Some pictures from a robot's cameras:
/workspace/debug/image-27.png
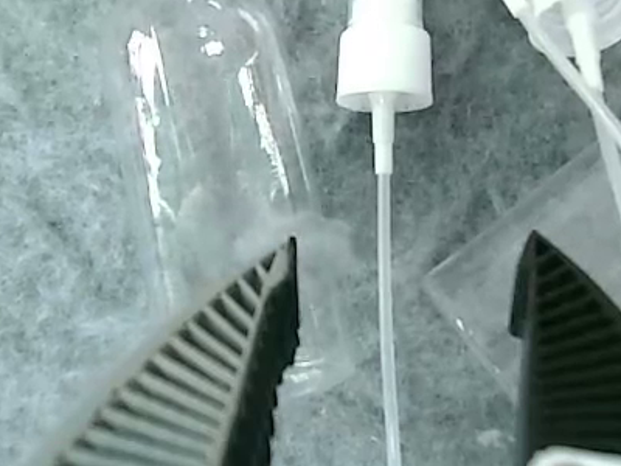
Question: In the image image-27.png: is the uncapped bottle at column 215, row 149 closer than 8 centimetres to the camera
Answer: Nope

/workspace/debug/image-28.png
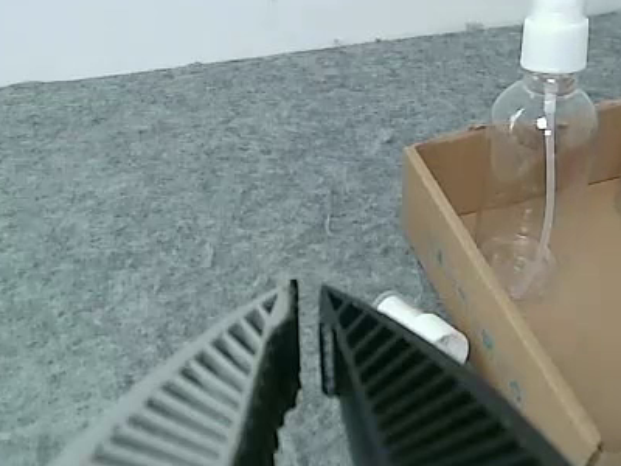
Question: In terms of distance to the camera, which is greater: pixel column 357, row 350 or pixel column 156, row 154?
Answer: Pixel column 156, row 154

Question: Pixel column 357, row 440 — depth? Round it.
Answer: Approximately 11 centimetres

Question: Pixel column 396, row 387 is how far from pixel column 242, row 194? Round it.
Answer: Approximately 35 centimetres

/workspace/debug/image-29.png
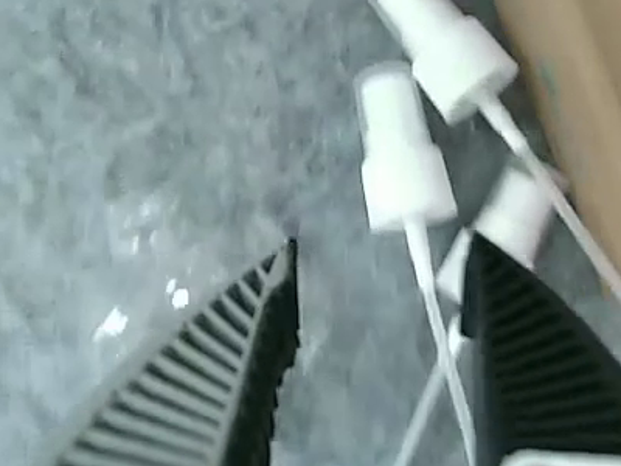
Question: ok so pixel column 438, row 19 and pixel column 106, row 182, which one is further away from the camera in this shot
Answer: Pixel column 106, row 182

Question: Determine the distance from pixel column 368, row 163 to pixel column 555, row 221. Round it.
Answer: Approximately 6 centimetres

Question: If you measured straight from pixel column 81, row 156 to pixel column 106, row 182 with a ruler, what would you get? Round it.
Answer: Approximately 1 centimetre

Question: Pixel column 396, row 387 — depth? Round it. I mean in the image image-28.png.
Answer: Approximately 11 centimetres

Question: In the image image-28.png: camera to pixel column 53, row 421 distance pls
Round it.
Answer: Approximately 36 centimetres

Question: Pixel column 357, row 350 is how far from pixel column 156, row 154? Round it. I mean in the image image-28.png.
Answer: Approximately 39 centimetres

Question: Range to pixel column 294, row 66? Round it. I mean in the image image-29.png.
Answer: Approximately 20 centimetres

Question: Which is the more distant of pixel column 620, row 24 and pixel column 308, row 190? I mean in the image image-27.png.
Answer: Pixel column 308, row 190

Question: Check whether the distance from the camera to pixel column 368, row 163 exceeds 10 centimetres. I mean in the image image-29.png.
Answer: Yep

